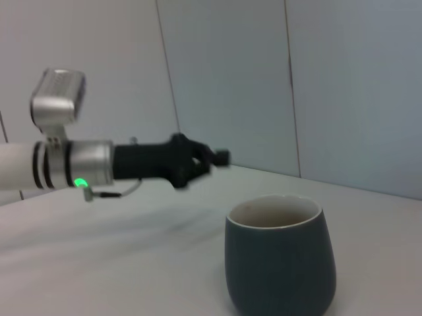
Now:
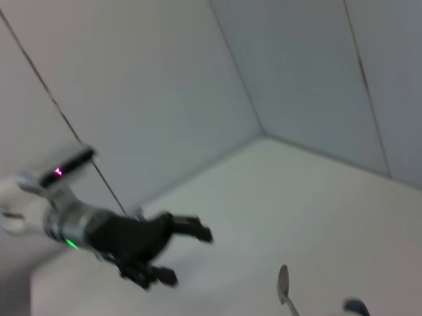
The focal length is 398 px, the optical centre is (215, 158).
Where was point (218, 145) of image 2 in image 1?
hidden
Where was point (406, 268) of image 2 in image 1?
hidden
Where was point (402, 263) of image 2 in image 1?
hidden
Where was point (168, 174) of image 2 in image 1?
hidden
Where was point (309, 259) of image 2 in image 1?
hidden
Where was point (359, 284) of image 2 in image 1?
hidden
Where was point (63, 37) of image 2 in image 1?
[19, 12]
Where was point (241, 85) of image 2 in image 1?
[174, 114]
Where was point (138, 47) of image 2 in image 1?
[89, 47]
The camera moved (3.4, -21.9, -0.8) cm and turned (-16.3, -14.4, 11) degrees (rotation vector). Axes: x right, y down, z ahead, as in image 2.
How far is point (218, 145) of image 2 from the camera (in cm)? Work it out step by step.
Match in image 1: hidden, so can't triangulate
Estimated depth ≈ 95.6 cm
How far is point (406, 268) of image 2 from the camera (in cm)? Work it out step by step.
Match in image 1: hidden, so can't triangulate
Estimated depth ≈ 46.3 cm
